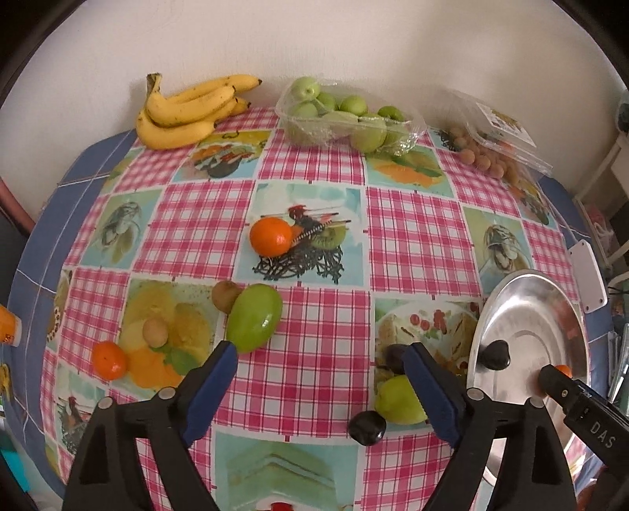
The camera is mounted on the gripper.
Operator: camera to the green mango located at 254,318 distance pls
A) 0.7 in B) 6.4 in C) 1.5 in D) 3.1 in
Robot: B)
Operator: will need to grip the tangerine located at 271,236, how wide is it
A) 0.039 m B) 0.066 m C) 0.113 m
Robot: A)
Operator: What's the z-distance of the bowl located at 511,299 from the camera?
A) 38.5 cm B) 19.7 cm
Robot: B)
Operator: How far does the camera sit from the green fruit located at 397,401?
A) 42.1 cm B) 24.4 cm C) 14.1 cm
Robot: C)
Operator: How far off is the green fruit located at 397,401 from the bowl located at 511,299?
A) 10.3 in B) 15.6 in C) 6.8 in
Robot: C)
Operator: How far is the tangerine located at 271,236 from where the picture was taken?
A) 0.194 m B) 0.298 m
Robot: A)
